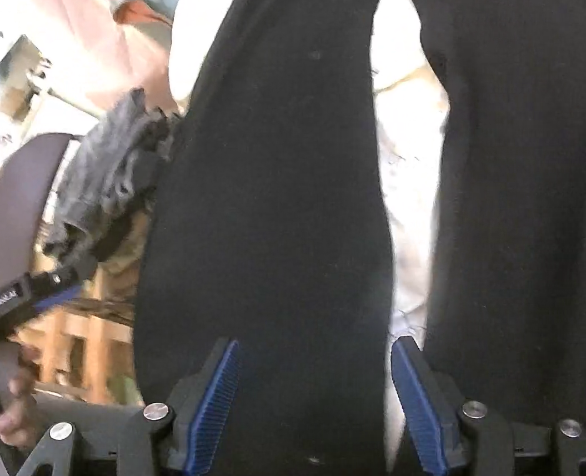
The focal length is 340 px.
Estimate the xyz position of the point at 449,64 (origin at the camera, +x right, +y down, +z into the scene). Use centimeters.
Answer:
(11.3, -13.1, 21.0)

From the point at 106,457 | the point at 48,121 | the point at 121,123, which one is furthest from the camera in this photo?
the point at 48,121

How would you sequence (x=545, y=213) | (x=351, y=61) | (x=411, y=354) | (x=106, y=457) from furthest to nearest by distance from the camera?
(x=351, y=61), (x=545, y=213), (x=411, y=354), (x=106, y=457)

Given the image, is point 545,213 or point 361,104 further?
point 361,104

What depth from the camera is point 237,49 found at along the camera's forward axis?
40.2 centimetres

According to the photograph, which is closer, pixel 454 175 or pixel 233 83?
pixel 454 175

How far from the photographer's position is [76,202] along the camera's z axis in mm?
418

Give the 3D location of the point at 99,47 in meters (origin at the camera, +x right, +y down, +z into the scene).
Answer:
(-0.500, -0.488, 0.667)

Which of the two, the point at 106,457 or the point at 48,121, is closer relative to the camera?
the point at 106,457

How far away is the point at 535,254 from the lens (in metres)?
0.140

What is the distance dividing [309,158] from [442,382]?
20.3cm

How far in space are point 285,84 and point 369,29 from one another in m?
0.100

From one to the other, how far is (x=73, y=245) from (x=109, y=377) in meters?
1.179

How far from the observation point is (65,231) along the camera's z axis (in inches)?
17.14

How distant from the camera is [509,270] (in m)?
0.146

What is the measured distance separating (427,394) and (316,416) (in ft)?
0.375

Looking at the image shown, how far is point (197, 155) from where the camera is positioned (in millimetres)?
351

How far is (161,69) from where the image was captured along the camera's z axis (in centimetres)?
75.8

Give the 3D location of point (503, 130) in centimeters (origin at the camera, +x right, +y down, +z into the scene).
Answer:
(12.5, -6.7, 17.0)

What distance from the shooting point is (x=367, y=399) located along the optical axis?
0.168 metres

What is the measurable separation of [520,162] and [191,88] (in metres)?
0.445

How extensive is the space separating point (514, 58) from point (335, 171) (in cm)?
15.8

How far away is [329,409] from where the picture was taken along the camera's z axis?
0.176 meters
